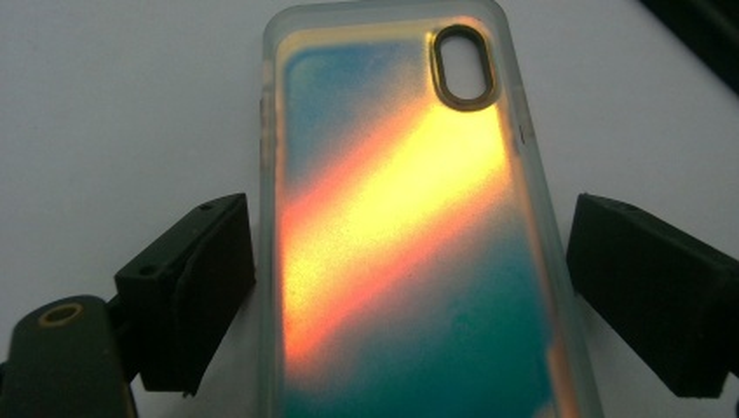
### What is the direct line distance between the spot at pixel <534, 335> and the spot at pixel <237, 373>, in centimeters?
7.1 centimeters

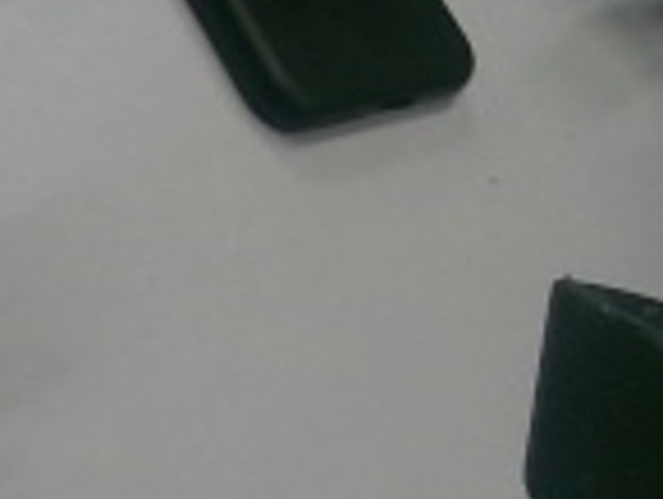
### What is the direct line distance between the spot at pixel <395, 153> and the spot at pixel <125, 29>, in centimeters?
7.5 centimeters

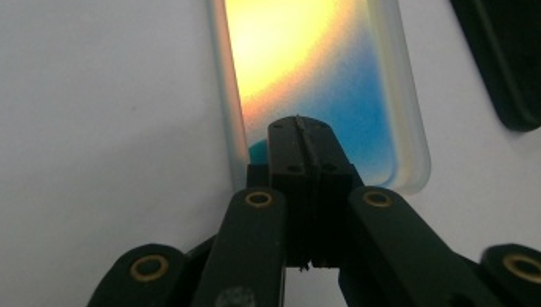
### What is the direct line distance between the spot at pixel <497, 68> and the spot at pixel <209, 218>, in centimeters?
14.3 centimeters

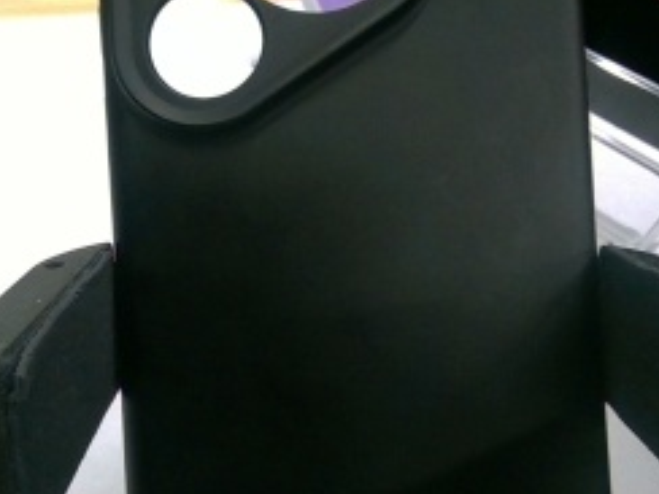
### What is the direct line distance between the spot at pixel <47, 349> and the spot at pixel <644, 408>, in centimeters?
7.9 centimeters

